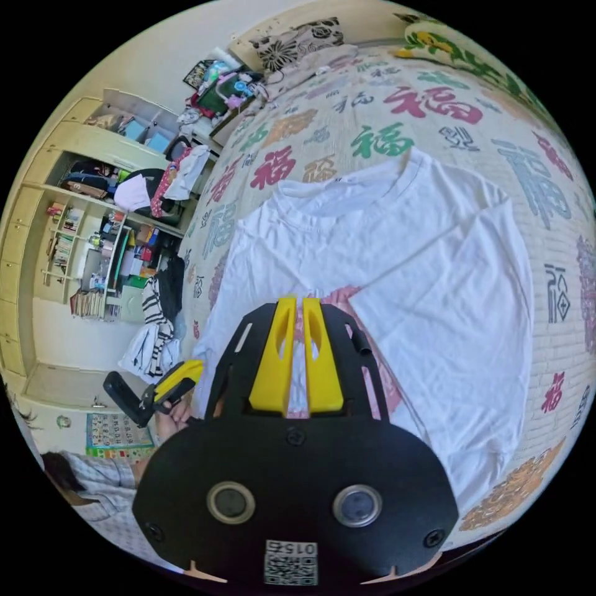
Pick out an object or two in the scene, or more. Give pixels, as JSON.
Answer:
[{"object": "shelves", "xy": [81, 249]}]

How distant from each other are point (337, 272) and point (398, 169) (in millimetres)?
165

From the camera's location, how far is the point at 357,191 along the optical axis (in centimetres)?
19.7

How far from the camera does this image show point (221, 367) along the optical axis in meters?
0.071

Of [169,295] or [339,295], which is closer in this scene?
[339,295]

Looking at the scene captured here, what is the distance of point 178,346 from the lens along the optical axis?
18.25 inches

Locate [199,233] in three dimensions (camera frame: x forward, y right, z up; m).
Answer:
(0.487, -0.325, 0.224)

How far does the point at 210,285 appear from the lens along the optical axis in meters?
0.376

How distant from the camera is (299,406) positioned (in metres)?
0.191

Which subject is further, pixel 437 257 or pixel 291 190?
pixel 291 190

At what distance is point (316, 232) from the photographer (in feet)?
0.744

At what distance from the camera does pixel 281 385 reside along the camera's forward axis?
65mm

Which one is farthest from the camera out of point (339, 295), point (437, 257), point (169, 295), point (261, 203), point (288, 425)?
point (169, 295)

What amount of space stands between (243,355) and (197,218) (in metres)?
0.678

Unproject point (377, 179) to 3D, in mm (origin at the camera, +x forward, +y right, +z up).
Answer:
(182, 103, 162)

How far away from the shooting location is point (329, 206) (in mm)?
220

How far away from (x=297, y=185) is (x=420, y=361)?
30.4 centimetres

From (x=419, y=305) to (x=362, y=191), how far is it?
159mm
